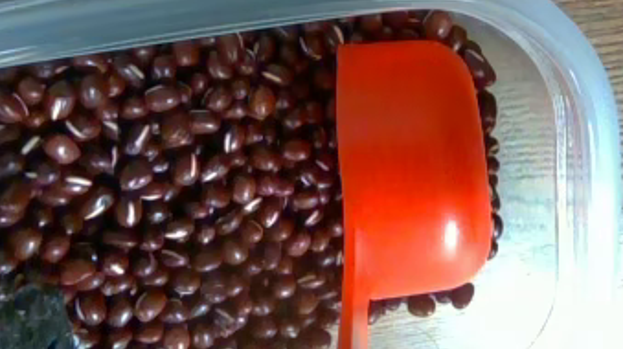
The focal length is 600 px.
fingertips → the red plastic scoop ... 3.5 cm.
